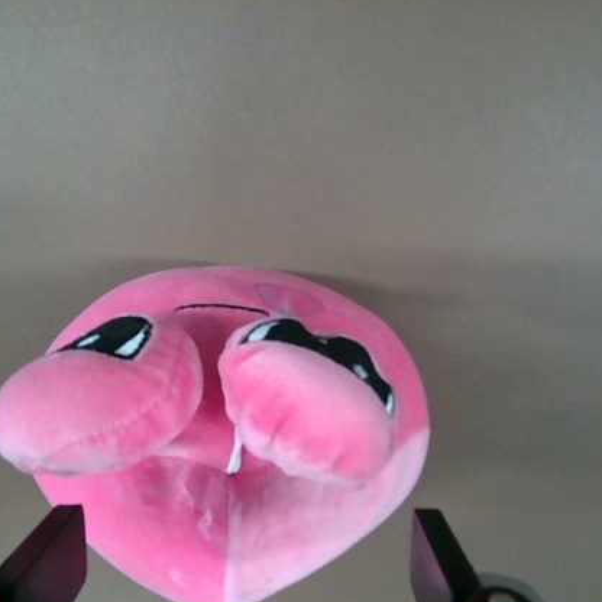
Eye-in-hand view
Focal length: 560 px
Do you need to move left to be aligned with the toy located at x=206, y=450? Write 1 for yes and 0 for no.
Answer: 1
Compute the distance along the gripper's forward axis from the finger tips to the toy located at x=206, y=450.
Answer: About 1.8 cm, forward only.
